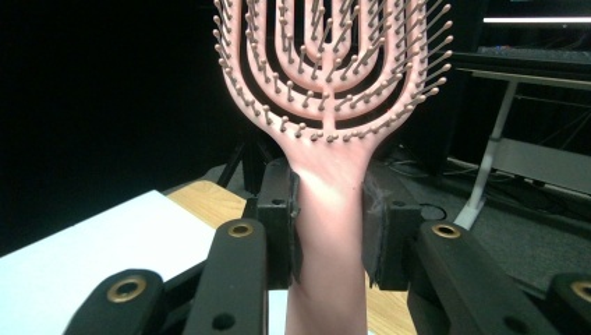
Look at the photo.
Q1. please estimate depth for the brush at (328, 203)
Report lengths in mm. Leave out the unit.
A1. 86

Q2. I'd like the distance from the camera to pixel (584, 205). Report lengths in mm. Leave out the unit.
A2. 1481

Q3. distance camera pixel (505, 183)
Report lengths in mm. Leave out the unit.
A3. 1661

Q4. Who's farther from the camera here, pixel (62, 17) or pixel (81, 198)?
A4. pixel (81, 198)

Q5. How far apart, point to point, are the brush at (328, 203) and pixel (149, 108), in mm? Leave out the unit.
A5. 956

Q6. Looking at this photo, what's the depth of pixel (421, 180), in mm? Leave out the unit.
A6. 1784

Q7. Which is the far one, pixel (149, 108) or pixel (324, 296)?
A7. pixel (149, 108)

